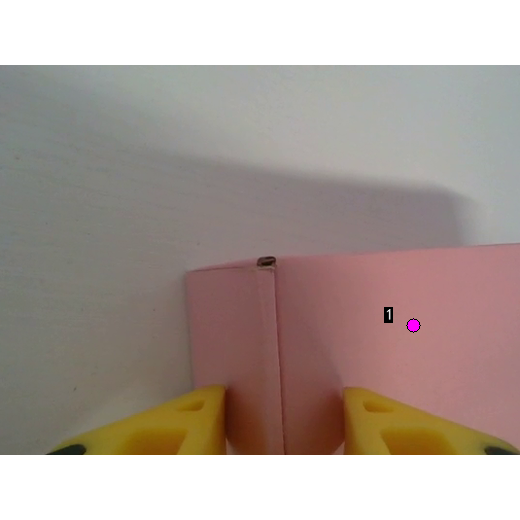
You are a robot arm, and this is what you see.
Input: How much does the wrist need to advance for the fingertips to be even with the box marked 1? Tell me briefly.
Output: 2.2cm or so.
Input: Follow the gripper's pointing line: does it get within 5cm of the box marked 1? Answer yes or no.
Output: Yes
